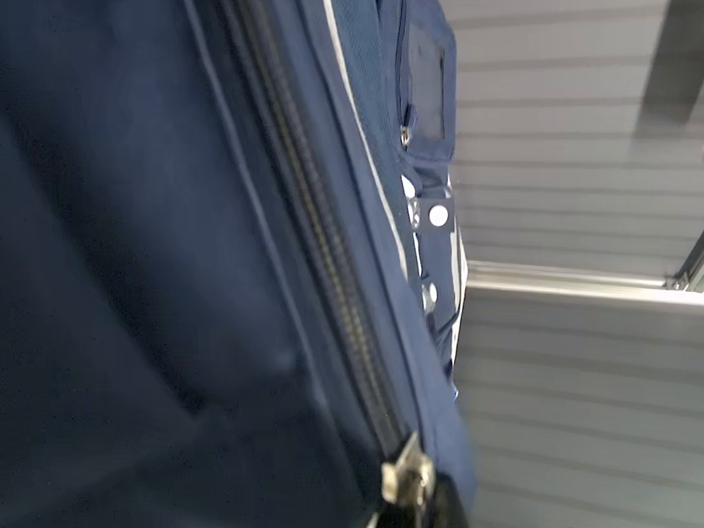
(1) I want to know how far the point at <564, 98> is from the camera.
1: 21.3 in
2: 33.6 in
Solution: 1
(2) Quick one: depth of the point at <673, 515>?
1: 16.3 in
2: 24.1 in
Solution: 2
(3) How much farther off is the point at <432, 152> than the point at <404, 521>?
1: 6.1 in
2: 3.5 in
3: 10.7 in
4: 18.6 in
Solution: 3
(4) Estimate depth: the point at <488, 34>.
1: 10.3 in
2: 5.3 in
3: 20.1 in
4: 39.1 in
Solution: 3
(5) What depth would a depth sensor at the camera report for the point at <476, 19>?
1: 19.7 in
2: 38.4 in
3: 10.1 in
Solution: 1
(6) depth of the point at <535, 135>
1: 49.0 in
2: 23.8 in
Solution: 2
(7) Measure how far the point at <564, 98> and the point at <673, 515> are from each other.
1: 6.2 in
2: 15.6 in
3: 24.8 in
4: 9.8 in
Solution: 3
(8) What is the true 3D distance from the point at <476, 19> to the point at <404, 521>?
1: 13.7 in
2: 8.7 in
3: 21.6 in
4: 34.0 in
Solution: 3
